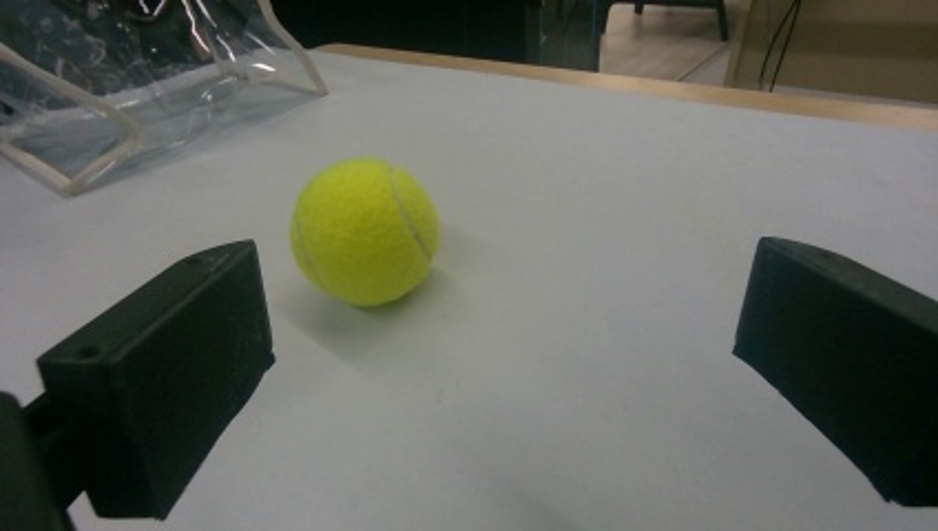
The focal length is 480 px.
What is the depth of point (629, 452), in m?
0.160
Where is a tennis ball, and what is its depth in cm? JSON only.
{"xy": [366, 226], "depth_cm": 19.2}
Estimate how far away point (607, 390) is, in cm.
18.0
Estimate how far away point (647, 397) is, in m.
0.176
